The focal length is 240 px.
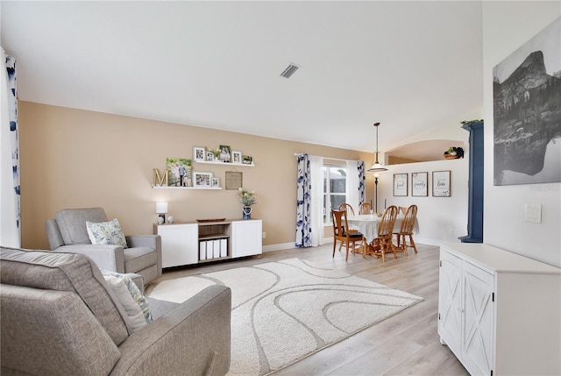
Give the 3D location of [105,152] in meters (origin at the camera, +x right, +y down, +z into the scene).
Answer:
(-2.54, -0.51, 3.53)

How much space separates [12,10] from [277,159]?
3.88 metres

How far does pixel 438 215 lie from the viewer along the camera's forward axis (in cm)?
563

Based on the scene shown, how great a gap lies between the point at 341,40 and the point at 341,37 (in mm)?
51

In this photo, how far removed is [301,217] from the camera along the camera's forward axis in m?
5.29

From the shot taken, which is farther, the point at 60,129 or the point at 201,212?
the point at 201,212

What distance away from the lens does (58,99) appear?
312cm

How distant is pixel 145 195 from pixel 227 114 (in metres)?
1.82

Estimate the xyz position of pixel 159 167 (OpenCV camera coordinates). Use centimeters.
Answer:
(-195, -32, 391)

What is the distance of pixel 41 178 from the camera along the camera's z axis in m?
3.14

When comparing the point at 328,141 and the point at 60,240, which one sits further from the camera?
the point at 328,141

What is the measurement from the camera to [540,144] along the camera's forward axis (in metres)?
1.45

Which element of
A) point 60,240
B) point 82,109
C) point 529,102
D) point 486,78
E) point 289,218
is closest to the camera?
point 529,102

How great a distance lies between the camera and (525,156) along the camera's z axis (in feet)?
5.05

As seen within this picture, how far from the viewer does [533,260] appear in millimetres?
1468

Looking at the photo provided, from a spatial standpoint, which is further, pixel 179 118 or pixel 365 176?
pixel 365 176

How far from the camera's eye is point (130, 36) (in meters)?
2.28

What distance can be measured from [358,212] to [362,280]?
10.2ft

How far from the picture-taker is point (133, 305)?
3.59ft

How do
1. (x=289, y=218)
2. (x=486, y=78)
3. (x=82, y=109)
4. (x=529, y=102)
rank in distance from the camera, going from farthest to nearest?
(x=289, y=218)
(x=82, y=109)
(x=486, y=78)
(x=529, y=102)

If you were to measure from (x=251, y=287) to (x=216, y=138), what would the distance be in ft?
8.74

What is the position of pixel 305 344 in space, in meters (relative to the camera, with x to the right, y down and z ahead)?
(0.20, 1.22, 1.90)

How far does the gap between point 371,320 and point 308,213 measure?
10.5 ft
